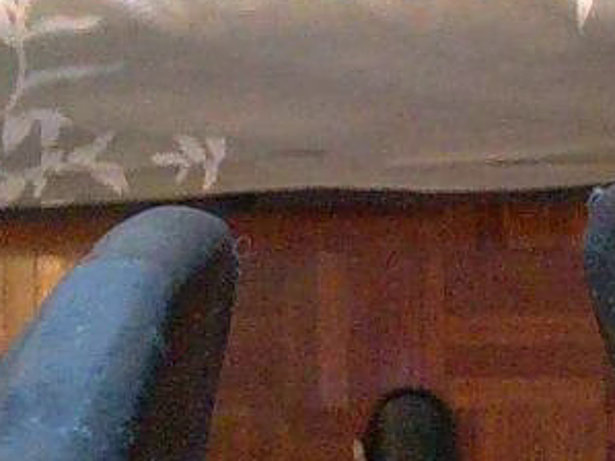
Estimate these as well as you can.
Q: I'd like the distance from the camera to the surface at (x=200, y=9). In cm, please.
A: About 30.0 cm
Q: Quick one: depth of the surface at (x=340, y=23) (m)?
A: About 0.300 m
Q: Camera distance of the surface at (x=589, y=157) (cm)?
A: About 38.8 cm
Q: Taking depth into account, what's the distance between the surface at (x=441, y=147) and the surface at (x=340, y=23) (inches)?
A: About 4.1 in
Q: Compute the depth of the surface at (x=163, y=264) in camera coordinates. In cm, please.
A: About 8.0 cm
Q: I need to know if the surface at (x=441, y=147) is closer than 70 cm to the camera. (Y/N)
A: Y
